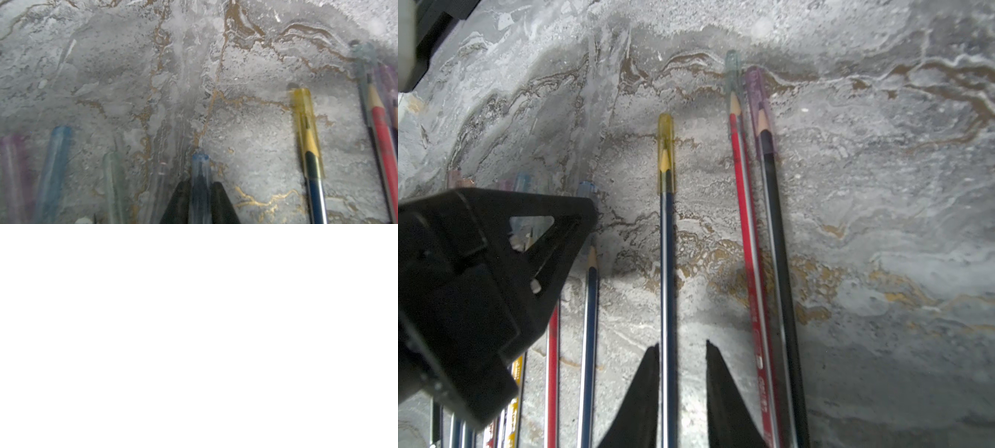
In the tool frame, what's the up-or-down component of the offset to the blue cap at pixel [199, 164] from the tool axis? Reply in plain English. 1.3 centimetres up.
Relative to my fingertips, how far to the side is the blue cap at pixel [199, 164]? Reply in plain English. About 0.1 centimetres to the left, I think.
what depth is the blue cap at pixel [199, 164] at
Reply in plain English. It's 9.7 centimetres away.
